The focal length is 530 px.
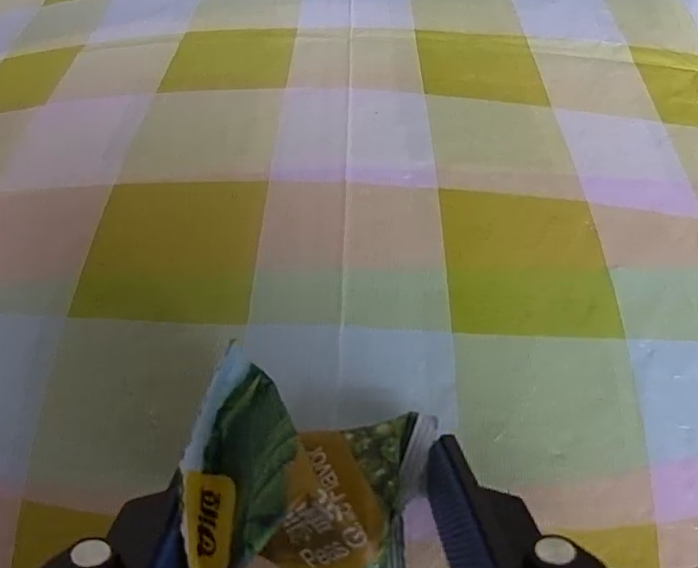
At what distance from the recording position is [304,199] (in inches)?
6.81

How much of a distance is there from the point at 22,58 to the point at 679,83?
346 mm

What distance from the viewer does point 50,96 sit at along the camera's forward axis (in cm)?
21.2

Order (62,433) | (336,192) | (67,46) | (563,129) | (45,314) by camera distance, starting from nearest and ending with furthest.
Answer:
1. (62,433)
2. (45,314)
3. (336,192)
4. (563,129)
5. (67,46)

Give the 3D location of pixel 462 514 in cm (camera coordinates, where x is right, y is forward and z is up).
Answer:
(2.1, 8.9, -4.2)

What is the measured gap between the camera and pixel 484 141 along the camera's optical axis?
193mm

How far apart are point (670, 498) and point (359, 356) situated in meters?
0.10

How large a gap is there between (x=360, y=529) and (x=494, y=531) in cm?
2.7

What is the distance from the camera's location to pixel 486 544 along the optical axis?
0.08m

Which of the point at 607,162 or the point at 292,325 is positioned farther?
the point at 607,162

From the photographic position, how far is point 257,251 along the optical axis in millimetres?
160

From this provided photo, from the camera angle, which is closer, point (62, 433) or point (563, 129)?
point (62, 433)

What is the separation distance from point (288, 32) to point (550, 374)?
0.19m

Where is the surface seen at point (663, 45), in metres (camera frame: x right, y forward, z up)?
(0.170, 0.231, 0.131)

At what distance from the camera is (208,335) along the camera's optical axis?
0.14 metres

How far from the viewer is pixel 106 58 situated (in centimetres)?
22.8

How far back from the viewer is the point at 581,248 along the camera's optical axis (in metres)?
0.17

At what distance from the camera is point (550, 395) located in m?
0.14

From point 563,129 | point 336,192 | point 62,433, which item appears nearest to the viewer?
point 62,433

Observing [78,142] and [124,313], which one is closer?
[124,313]

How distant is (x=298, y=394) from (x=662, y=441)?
0.342 ft

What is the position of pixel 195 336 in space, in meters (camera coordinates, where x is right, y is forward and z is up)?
(-0.043, 0.143, -0.014)

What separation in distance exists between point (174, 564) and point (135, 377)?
0.224 ft
